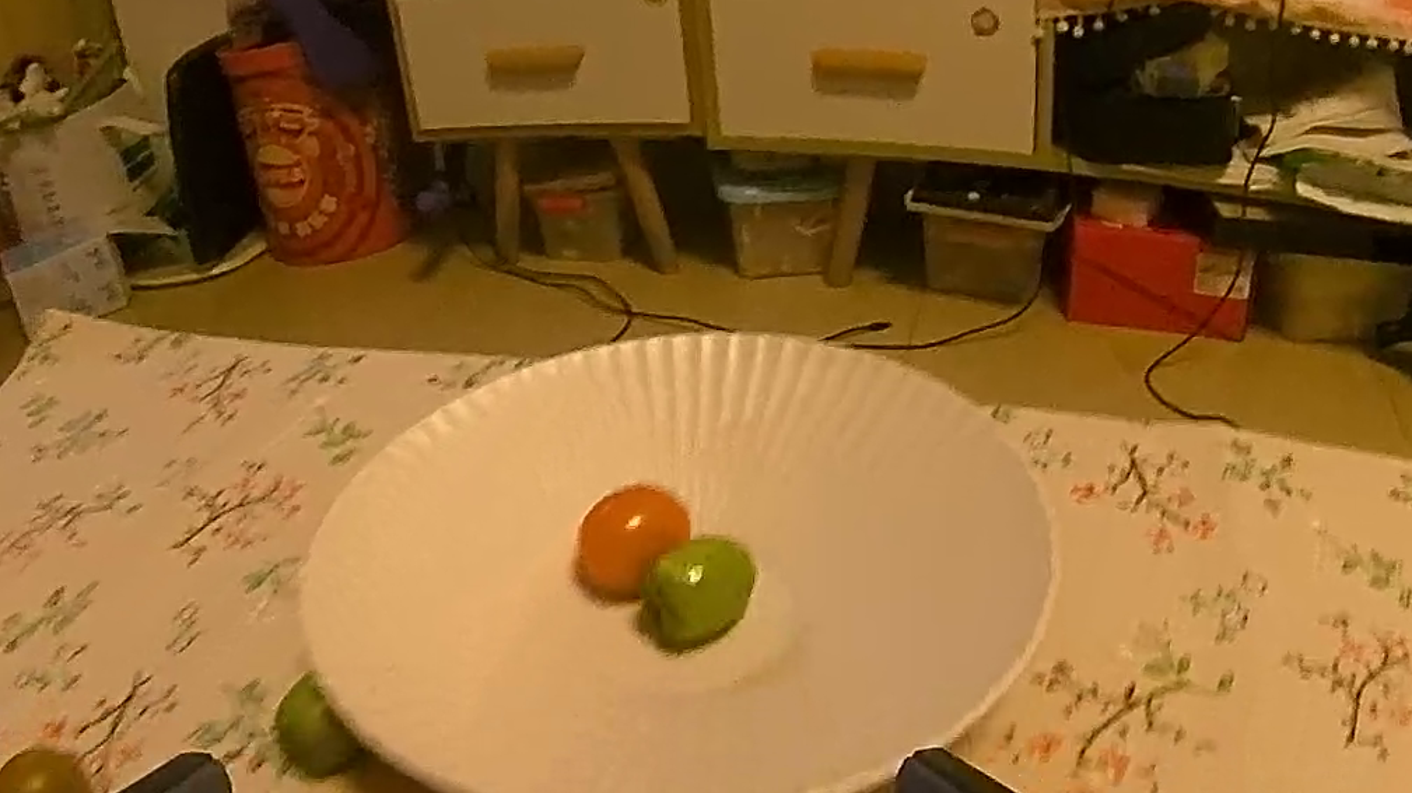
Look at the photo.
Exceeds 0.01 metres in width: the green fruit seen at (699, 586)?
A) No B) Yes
B
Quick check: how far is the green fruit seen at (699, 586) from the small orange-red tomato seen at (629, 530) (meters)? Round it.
0.03 metres
